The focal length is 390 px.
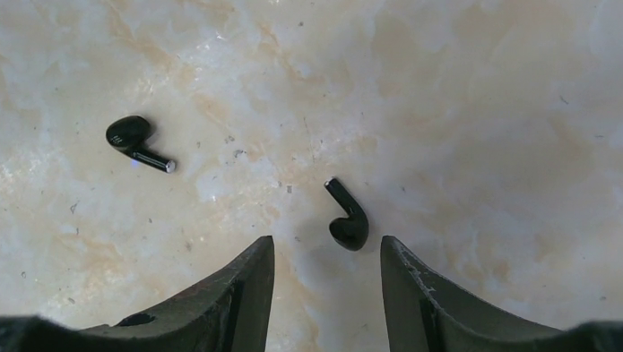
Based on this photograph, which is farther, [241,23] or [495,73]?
[241,23]

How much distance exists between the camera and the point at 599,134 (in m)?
0.145

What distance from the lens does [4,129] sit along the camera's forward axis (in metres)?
0.199

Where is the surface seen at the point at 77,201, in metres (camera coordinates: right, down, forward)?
(-0.113, 0.012, 0.193)

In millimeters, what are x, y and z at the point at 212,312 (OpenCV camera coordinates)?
(-20, 28, 79)

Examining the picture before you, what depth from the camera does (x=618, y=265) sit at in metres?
0.146

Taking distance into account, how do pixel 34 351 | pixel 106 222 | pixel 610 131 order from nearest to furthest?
pixel 34 351 → pixel 610 131 → pixel 106 222

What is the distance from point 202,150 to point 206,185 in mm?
16

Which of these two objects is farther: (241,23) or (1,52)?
(1,52)

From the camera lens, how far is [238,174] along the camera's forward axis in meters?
0.176

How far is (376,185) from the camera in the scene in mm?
164

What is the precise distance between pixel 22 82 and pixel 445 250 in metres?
0.212

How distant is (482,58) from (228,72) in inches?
4.24

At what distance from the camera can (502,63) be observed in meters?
0.152

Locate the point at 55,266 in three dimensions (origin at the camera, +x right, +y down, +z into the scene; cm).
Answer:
(-12.7, 4.5, 19.8)

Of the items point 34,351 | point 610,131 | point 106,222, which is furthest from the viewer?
point 106,222

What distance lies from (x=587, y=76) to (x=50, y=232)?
25.1 cm

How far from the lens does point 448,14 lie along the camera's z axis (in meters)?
0.155

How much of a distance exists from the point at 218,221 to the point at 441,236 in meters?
0.099

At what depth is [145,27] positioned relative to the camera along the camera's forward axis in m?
0.182

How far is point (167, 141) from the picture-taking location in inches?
7.18

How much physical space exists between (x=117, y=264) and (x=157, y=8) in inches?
4.75

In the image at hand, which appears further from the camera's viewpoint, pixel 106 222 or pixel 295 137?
pixel 106 222
